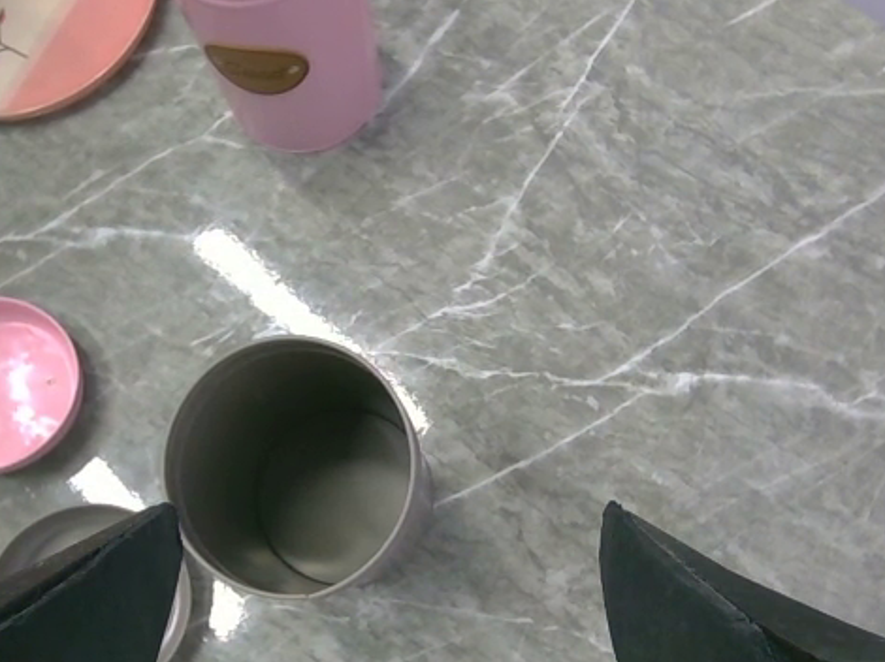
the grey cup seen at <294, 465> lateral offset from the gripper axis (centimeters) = left: 7
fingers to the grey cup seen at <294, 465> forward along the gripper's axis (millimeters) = 190
